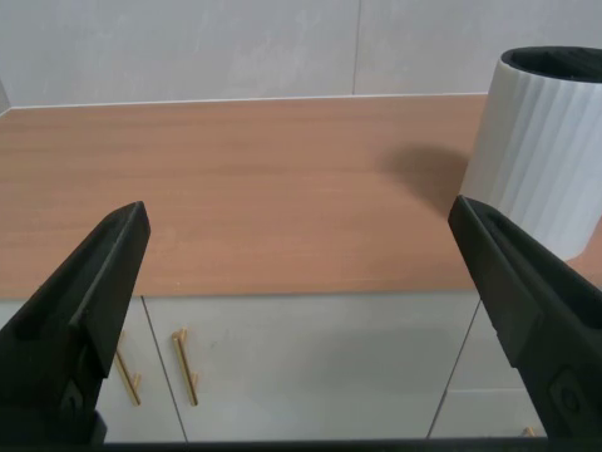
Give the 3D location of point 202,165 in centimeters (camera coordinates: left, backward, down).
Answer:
(16.1, -65.3, -9.8)

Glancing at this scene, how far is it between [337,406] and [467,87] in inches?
29.16

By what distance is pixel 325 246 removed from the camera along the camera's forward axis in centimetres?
48.5

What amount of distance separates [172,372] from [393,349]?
29.1cm

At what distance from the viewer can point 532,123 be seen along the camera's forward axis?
397 mm

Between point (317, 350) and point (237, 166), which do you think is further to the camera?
point (237, 166)

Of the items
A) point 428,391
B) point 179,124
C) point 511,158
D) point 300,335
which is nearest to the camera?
point 511,158

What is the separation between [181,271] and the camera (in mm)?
443

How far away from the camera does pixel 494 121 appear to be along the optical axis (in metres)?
0.428

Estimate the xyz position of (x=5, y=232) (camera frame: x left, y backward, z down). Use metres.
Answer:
(0.383, -0.497, 0.009)

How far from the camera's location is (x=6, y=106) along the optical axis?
33.80 inches

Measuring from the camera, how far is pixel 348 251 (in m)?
0.479

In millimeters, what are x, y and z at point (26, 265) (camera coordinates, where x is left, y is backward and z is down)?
(317, -445, 46)

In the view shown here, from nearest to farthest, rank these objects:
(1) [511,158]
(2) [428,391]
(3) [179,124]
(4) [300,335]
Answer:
(1) [511,158] < (4) [300,335] < (2) [428,391] < (3) [179,124]

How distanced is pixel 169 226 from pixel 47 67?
1.979 ft

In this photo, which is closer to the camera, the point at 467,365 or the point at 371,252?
the point at 371,252

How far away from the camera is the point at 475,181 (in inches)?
18.45

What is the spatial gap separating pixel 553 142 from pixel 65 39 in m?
0.887

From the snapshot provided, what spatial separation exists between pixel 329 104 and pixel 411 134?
21.7 centimetres

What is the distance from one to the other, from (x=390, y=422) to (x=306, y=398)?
0.520 feet

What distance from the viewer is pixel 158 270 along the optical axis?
17.49 inches

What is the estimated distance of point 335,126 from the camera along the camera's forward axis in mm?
795

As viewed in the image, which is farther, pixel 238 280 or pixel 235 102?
pixel 235 102
